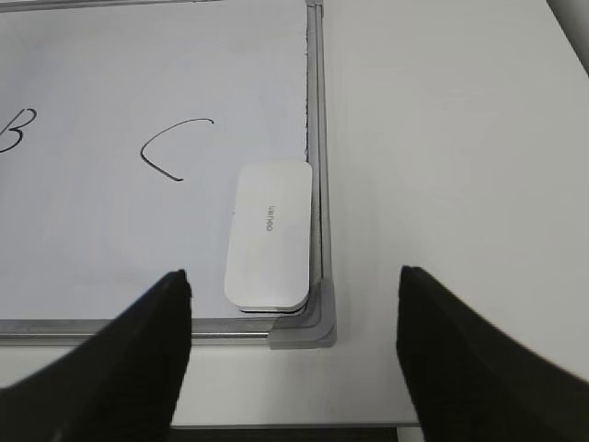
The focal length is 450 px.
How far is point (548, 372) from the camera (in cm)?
7.3
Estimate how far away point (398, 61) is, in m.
0.50
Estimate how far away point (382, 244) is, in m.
0.37
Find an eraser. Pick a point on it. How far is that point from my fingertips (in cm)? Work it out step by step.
Where the fingertips would meet: pixel (292, 299), depth ≈ 12.1 cm
Eraser: pixel (268, 236), depth ≈ 34.8 cm
Forward = object depth − fingertip depth = 34.8 − 12.1 = 22.7 cm
Right of the fingertips ≈ -2.1 cm
Down from the fingertips ≈ -0.1 cm
Straight-line distance = √(forward² + right² + down²) = √(22.7² + (-2.1)² + (-0.1)²) = 22.8 cm
